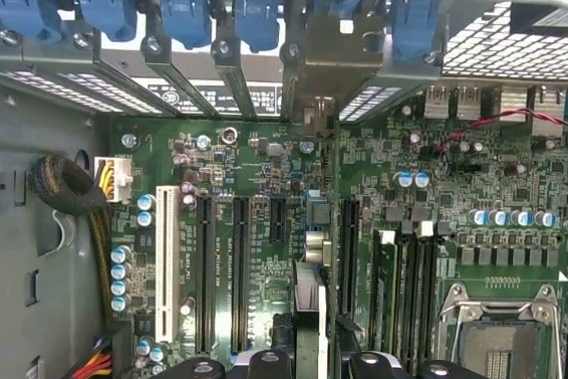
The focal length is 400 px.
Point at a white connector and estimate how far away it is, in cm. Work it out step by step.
Location: (119, 179)
Opposite edges: (113, 157), (113, 202)
Size in pixels = 202 - 157 = 45 px
Real size ≈ 2.3 cm
Depth = focal length * real size / size in pixels = 400 * 2.3 / 45 = 20.4 cm
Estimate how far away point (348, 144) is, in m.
0.227
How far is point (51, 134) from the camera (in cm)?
17.6
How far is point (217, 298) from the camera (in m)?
0.228
